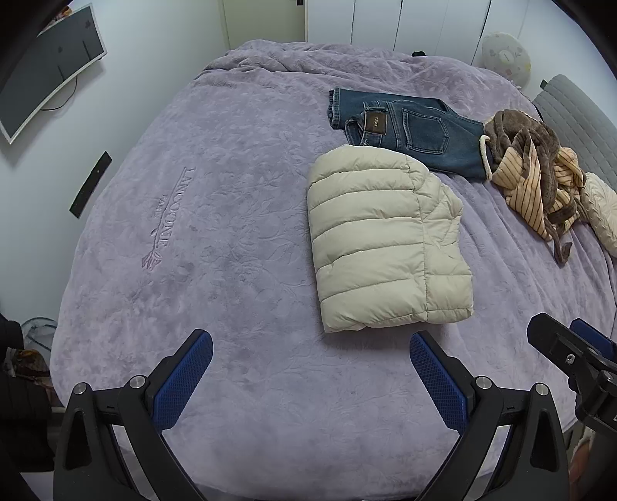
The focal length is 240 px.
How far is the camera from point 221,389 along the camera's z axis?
298mm

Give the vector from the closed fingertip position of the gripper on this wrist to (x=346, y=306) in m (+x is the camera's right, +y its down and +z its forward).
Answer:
(0.042, 0.019, 0.152)

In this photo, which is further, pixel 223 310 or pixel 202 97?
pixel 202 97

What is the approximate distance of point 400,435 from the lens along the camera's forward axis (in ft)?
0.874

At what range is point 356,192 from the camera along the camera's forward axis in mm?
336

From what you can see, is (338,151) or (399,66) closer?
(338,151)

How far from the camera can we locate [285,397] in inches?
11.66

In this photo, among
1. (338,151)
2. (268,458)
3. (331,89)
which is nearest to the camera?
(268,458)

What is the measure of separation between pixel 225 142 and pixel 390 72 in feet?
2.415

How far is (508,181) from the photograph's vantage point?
1.494 feet

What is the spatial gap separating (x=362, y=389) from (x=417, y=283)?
0.562 ft

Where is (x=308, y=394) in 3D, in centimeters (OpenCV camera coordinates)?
(-0.5, 18.6, 30.0)

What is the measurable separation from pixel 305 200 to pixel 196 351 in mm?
380

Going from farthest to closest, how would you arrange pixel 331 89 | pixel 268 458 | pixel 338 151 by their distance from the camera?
pixel 331 89, pixel 338 151, pixel 268 458

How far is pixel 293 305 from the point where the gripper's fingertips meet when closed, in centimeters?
23.0

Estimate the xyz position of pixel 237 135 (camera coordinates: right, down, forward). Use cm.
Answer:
(-18.7, -32.1, 51.8)

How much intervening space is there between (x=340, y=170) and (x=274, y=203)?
14.0 centimetres

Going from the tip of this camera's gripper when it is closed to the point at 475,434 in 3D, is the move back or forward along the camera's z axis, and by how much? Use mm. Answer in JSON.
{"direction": "back", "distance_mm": 88}

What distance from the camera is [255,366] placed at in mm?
314

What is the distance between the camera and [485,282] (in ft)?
1.241

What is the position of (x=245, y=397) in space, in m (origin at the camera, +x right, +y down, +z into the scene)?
(-0.096, 0.196, 0.294)

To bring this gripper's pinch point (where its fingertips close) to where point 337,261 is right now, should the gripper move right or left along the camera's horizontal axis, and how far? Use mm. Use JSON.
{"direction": "right", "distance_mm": 34}

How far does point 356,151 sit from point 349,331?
0.946 ft

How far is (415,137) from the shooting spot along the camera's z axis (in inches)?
19.30

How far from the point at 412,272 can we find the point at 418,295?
0.099ft

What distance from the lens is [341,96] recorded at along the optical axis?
1.906 feet

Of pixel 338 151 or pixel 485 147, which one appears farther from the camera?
pixel 485 147
